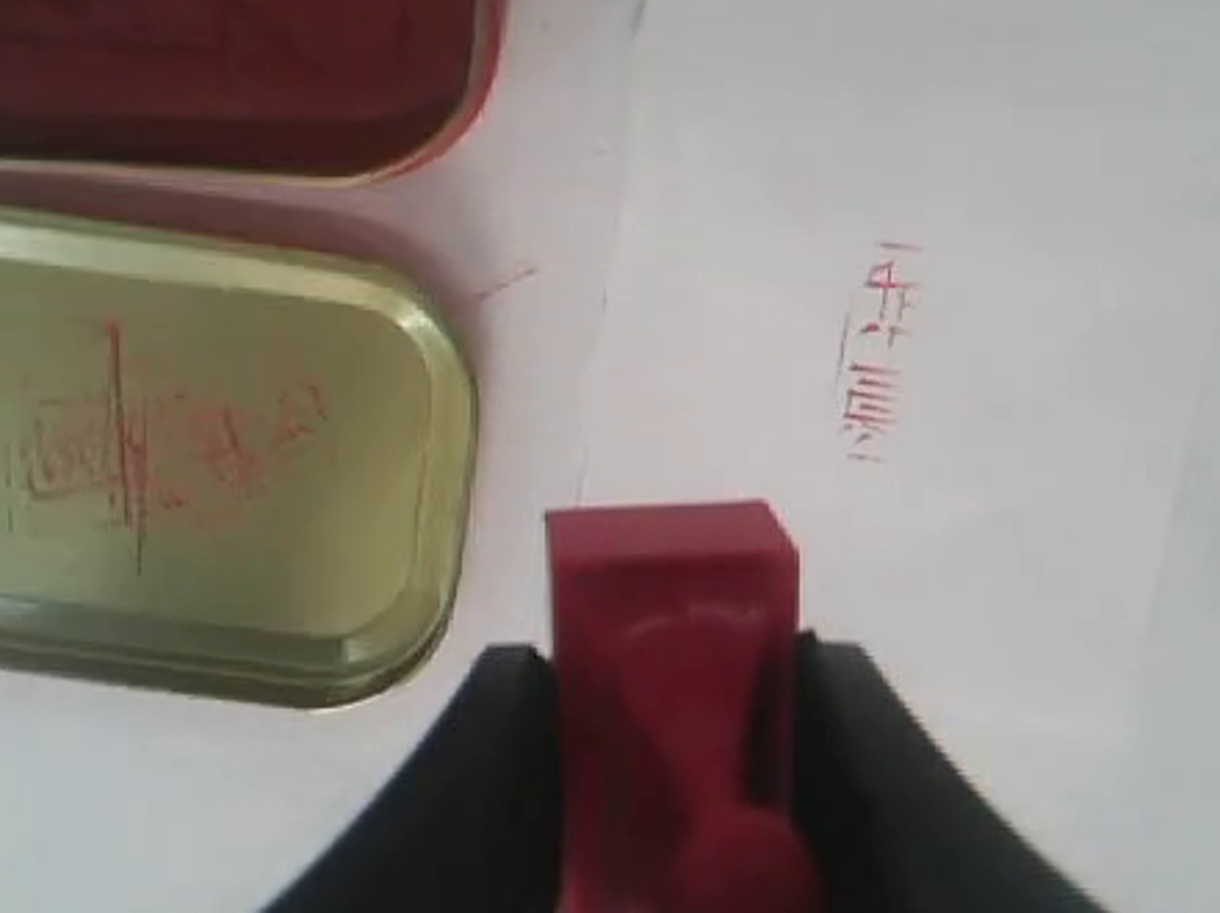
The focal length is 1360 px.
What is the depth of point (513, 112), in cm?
24.0
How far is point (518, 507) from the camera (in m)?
0.251
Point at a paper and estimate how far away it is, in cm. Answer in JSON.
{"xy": [939, 164], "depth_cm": 23.6}
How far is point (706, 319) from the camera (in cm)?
24.3
